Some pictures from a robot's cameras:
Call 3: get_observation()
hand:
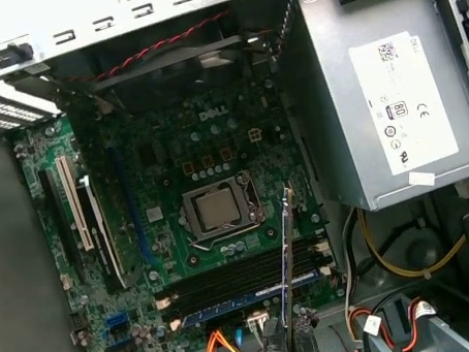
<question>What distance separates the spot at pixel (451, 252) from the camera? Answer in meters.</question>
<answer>0.312</answer>
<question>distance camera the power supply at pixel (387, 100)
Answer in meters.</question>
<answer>0.234</answer>
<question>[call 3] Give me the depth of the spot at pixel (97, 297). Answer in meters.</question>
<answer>0.379</answer>
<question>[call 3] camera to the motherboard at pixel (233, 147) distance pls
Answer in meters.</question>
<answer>0.377</answer>
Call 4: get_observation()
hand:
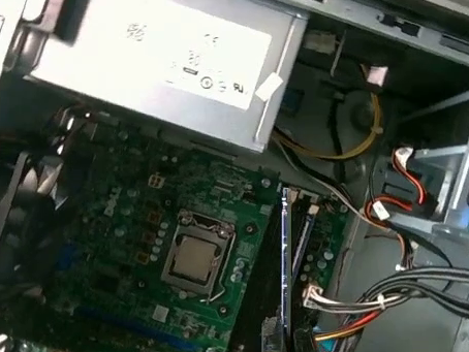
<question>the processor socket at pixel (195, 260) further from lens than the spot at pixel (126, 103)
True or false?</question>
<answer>true</answer>
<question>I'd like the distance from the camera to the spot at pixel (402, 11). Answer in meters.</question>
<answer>0.208</answer>
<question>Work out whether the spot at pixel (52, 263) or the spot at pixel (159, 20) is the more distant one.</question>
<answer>spot at pixel (52, 263)</answer>
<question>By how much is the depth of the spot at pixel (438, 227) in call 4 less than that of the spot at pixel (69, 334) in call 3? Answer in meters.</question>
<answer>0.143</answer>
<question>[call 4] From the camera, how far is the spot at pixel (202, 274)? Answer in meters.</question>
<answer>0.357</answer>
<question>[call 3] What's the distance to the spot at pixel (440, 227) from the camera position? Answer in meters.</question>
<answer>0.381</answer>
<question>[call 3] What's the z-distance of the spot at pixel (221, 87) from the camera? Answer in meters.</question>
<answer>0.379</answer>
